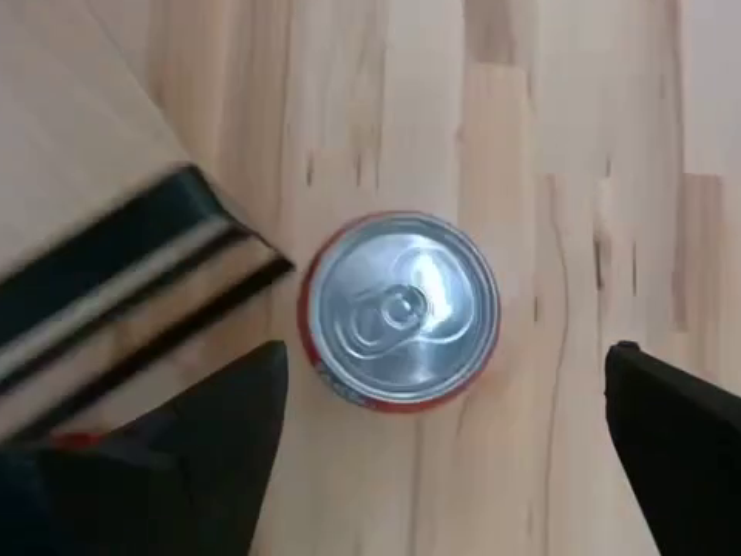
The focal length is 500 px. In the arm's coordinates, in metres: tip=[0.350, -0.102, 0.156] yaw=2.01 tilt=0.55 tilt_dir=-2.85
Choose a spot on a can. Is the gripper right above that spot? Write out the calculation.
Can: at (400, 311)
Spot straight below the gripper: (430, 367)
Error right in the image ≈ -0.008 m
Error up in the image ≈ 0.015 m
Image right, in the arm's axes = (cos(yaw), sin(yaw)) = (cos(2.01), sin(2.01)) = (-0.425, 0.905)
Image up, in the arm's axes = (-sin(yaw), cos(yaw)) = (-0.905, -0.425)
Move = error right × image right + error up × image up = -0.008 × (-0.425, 0.905) + 0.015 × (-0.905, -0.425) = (-0.010, -0.014) m
New position = tip + move = (0.350, -0.102) + (-0.010, -0.014) = (0.340, -0.116) m
Distance to move = √((-0.010)² + (-0.014)²) = 0.017 m
Lined up (within 0.02 m)? 0.017 < 0.02, so yes
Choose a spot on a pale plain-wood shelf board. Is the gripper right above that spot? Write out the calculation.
Pale plain-wood shelf board: at (602, 128)
Spot straight below the gripper: (430, 367)
Error right in the image ≈ 0.115 m
Error up in the image ≈ 0.134 m
Image right, in the arm's axes = (cos(yaw), sin(yaw)) = (cos(2.01), sin(2.01)) = (-0.425, 0.905)
Image up, in the arm's axes = (-sin(yaw), cos(yaw)) = (-0.905, -0.425)
Move = error right × image right + error up × image up = 0.115 × (-0.425, 0.905) + 0.134 × (-0.905, -0.425) = (-0.170, 0.047) m
New position = tip + move = (0.350, -0.102) + (-0.170, 0.047) = (0.180, -0.055) m
Distance to move = √((-0.170)² + 0.047²) = 0.176 m
Lined up (within 0.02 m)? 0.176 ≥ 0.02, so no
